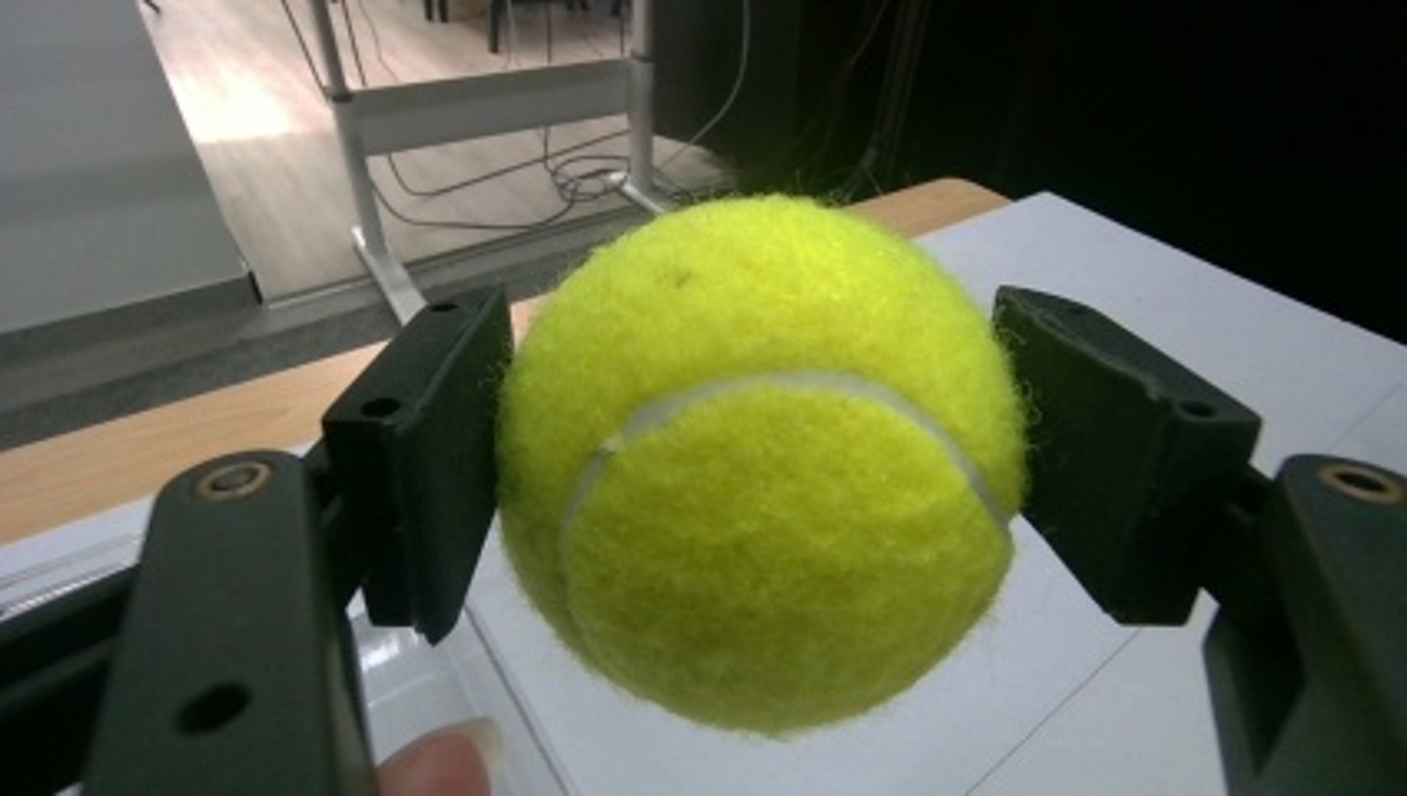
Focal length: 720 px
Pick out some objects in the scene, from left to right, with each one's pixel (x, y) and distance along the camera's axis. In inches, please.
1. white metal stand: [370, 124], 62.4 in
2. black cable: [569, 187], 87.2 in

